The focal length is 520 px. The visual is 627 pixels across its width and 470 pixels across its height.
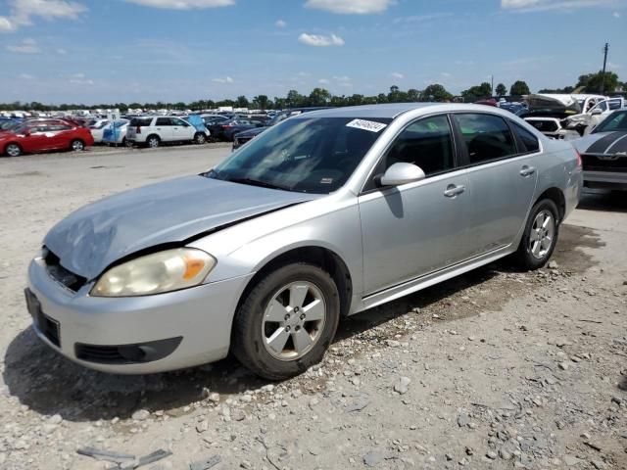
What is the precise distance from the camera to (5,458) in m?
2.48

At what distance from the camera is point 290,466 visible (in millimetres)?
2414

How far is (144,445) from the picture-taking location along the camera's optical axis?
8.45 ft

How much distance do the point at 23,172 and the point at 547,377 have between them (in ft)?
52.0

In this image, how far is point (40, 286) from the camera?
291 centimetres

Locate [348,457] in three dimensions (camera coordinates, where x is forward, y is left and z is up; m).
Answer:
(2.46, -0.17, -1.06)

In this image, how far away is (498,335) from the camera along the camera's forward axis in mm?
3701

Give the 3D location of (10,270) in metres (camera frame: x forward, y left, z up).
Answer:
(5.18, 3.05, -0.36)

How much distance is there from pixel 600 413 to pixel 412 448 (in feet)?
3.56

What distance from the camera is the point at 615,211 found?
25.1 feet

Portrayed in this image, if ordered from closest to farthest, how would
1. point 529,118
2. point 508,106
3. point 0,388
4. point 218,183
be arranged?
1. point 0,388
2. point 218,183
3. point 529,118
4. point 508,106

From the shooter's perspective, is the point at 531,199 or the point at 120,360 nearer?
the point at 120,360

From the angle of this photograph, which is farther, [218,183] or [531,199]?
[531,199]

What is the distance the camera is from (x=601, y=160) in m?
7.78

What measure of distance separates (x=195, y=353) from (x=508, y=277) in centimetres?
325

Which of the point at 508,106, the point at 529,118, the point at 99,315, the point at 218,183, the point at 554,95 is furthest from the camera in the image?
the point at 508,106

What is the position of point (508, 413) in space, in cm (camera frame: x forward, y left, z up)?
(278, -105, -96)

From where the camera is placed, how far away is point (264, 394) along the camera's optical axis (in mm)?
2996

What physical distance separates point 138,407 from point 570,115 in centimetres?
1675

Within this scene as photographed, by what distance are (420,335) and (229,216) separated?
169 centimetres

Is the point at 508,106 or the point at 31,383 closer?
the point at 31,383

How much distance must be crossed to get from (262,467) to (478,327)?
2080 mm

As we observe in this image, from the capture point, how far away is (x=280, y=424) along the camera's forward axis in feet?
8.96
